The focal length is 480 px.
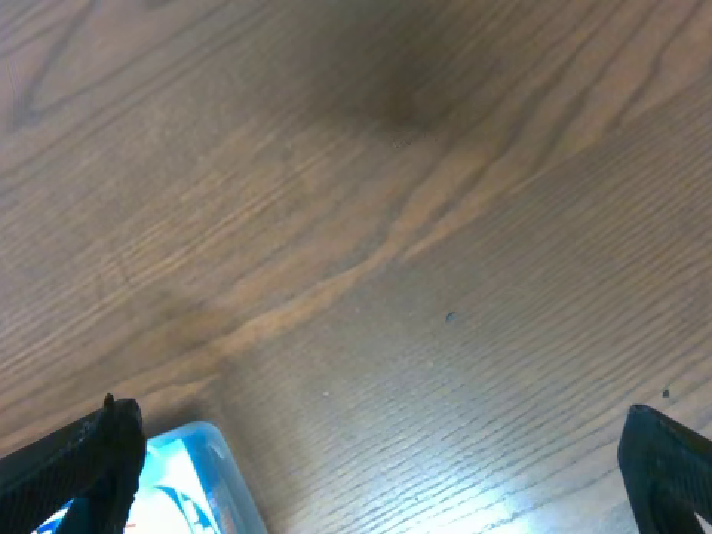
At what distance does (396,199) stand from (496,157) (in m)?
0.065

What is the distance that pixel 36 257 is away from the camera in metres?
0.361

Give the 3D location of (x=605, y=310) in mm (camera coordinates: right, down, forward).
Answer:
(144, 25, 268)

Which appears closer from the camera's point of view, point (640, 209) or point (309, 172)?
point (640, 209)

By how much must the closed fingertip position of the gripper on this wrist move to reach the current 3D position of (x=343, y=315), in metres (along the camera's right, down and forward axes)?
(-0.012, -0.004, 0.209)

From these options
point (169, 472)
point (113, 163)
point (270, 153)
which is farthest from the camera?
point (113, 163)

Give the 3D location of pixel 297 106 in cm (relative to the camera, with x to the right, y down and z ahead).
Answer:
(-3.8, -10.6, 31.8)

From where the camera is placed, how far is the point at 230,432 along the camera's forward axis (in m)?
0.318

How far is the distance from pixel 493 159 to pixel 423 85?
6.5cm

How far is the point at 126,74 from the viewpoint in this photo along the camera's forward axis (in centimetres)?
35.0

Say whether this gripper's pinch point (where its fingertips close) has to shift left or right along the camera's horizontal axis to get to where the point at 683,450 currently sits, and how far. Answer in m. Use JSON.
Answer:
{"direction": "right", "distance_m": 0.048}

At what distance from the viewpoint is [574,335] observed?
0.890ft

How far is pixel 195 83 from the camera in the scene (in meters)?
0.337

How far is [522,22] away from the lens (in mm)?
286

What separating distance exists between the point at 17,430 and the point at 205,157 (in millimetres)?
240

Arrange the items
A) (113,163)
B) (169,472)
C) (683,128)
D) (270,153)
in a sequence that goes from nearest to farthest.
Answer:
(683,128), (169,472), (270,153), (113,163)

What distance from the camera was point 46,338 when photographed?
0.355 m

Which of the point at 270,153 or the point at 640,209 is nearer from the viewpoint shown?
the point at 640,209

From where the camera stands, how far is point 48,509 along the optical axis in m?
0.072

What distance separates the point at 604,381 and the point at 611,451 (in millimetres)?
39

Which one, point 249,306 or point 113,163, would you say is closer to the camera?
point 249,306

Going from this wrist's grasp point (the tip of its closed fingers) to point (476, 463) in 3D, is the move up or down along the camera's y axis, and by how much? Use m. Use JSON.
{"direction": "down", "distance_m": 0.082}

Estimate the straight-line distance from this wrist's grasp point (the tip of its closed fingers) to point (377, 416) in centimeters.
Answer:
21.0

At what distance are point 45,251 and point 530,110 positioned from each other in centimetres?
34.9

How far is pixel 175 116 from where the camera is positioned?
339mm

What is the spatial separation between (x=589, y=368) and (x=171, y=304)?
0.269m

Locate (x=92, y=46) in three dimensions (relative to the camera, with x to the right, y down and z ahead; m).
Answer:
(-0.192, -0.161, 0.358)
